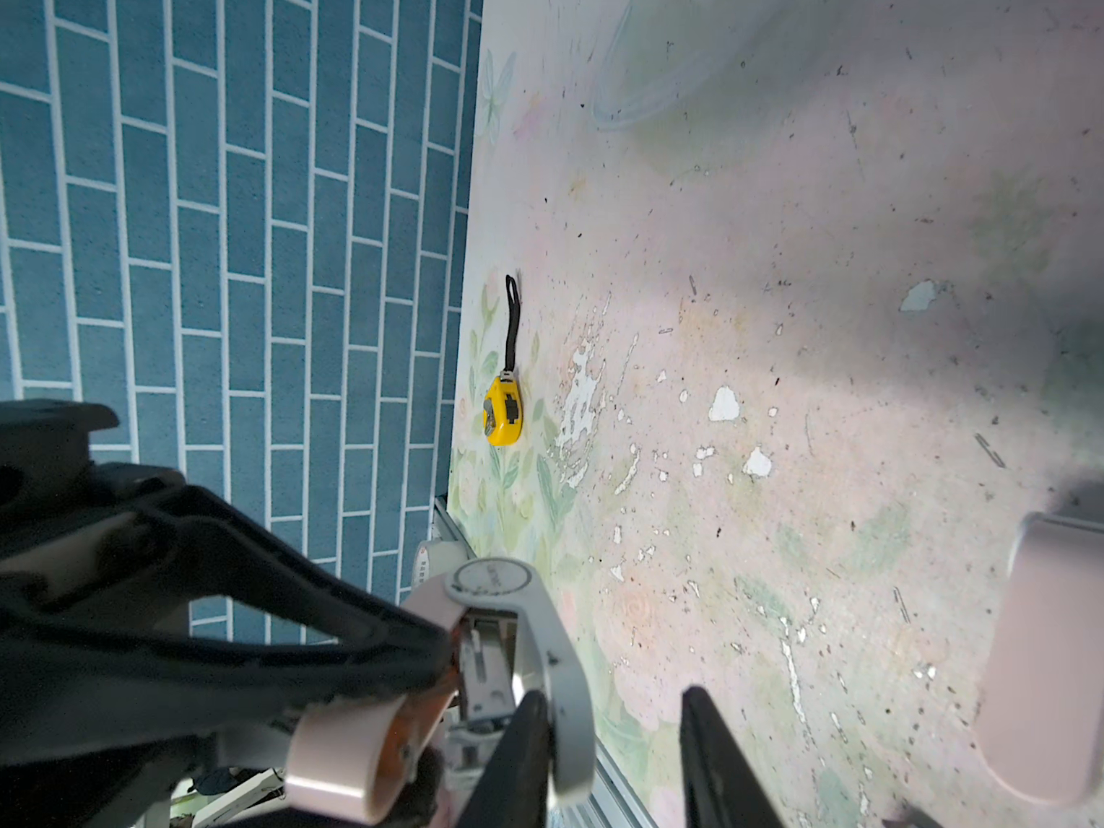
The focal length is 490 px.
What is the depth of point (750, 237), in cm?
24.3
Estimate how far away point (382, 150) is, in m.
0.600
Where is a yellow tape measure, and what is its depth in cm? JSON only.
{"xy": [502, 406], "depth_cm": 46.6}
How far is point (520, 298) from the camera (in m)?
0.481
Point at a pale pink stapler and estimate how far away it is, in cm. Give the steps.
Position in the image: (1061, 725)
Edges: (1047, 804), (1098, 524)
Apparent span = √((1098 - 1047)² + (804 - 524)²) = 285 px
Physical span ≈ 6.5 cm
Depth = focal length × physical span / apparent span = 490 × 6.5 / 285 = 11.2 cm
